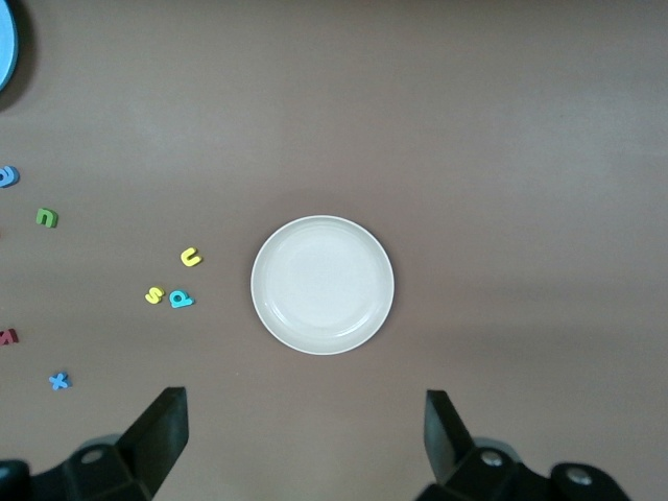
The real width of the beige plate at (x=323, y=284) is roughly 19.9 cm.
